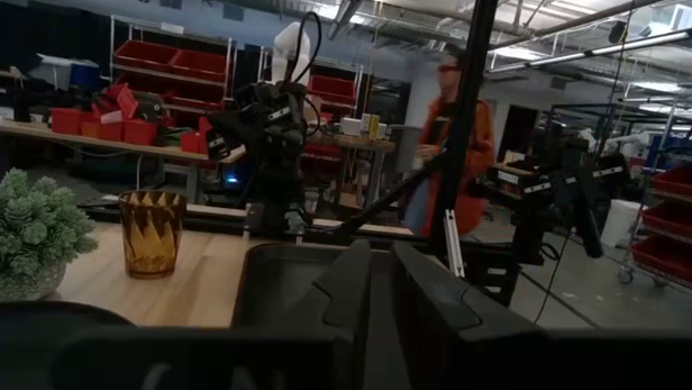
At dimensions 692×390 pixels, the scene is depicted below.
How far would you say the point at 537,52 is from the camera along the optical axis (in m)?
4.457

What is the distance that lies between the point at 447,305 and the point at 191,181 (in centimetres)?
316.1

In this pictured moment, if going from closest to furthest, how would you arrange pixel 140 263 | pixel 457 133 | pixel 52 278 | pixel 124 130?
pixel 52 278, pixel 140 263, pixel 457 133, pixel 124 130

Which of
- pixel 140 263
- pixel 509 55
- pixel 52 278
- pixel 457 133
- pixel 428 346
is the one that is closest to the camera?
pixel 428 346

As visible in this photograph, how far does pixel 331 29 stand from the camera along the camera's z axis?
4.782 meters

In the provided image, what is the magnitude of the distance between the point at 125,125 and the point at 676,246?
12.264ft

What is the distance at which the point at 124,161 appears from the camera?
3.104 meters

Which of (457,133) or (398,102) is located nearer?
(457,133)

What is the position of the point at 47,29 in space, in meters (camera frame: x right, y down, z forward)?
(-3.216, -1.782, 3.967)

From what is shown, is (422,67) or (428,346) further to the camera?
(422,67)

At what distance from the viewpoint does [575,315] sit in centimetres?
226.6

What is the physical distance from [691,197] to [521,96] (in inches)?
113.39

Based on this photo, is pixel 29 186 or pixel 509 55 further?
pixel 509 55

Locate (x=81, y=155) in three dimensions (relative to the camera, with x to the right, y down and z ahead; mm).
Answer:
(-2302, -342, 3184)

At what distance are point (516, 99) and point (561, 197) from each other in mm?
4523

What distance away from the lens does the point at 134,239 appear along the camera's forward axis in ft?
1.666

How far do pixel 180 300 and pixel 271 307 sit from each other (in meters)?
0.118

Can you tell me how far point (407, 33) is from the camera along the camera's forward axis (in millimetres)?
4779

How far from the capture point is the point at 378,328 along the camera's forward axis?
1.599 ft

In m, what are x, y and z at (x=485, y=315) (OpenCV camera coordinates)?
(0.025, 0.021, 0.063)

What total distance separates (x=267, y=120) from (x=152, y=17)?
4814 mm

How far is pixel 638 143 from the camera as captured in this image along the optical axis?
333.7 cm

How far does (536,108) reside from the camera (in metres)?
4.707
